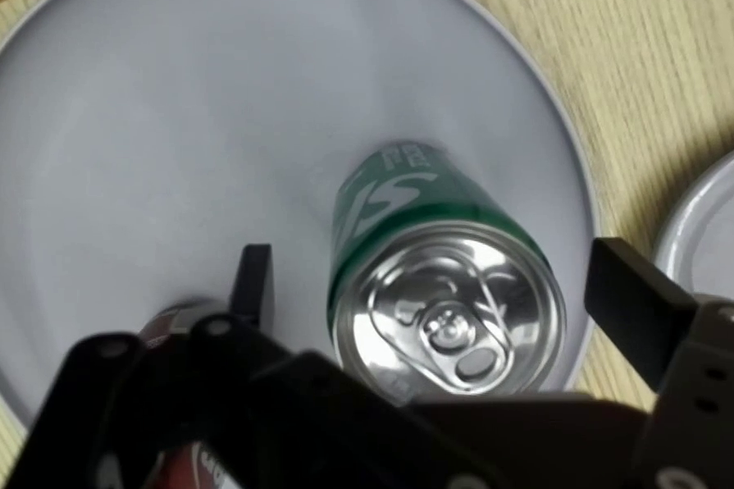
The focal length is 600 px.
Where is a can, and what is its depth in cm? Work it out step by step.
Location: (446, 305)
Endpoints: (331, 280), (545, 258)
Apparent size = sqrt((545 - 331)^2 + (280 - 258)^2) = 215 px
Real size ≈ 4.9 cm
Distance from the camera = focal length * real size / apparent size = 600 * 4.9 / 215 = 13.7 cm
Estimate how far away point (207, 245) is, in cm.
25.3
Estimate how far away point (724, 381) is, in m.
0.087
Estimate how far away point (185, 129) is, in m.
0.241
